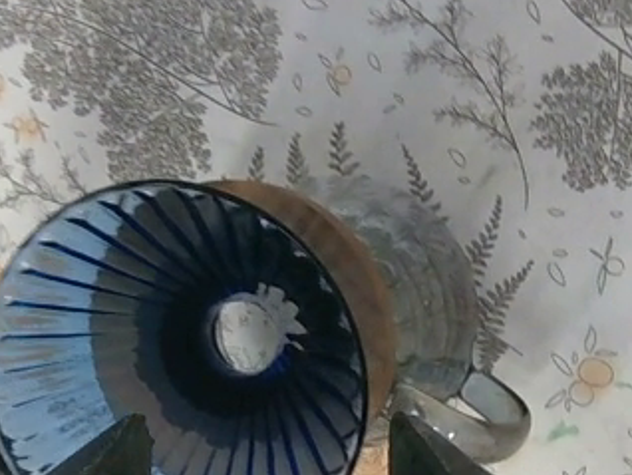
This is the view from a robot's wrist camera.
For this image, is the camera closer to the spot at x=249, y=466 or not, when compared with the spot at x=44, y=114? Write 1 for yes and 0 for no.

1

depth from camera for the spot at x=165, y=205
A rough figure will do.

about 18 cm

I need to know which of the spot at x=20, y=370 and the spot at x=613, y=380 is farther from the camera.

the spot at x=613, y=380

